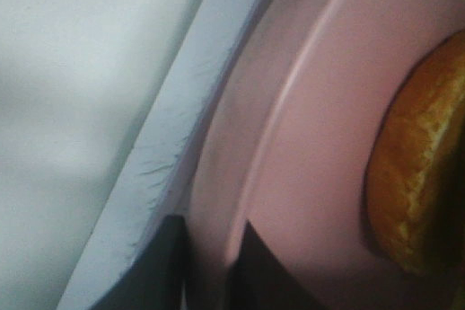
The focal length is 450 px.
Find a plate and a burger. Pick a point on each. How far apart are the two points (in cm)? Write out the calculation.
Plate: pixel (310, 165), depth ≈ 14.8 cm
Burger: pixel (418, 165), depth ≈ 15.2 cm
Gap across the image ≈ 3.7 cm
Depth gap = 15.2 - 14.8 = 0.4 cm
Distance = √(gap across the image² + depth gap²) = √(3.7² + 0.4²) = 3.7 cm
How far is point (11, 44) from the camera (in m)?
0.146
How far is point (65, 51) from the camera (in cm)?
15.6
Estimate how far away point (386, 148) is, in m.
0.163
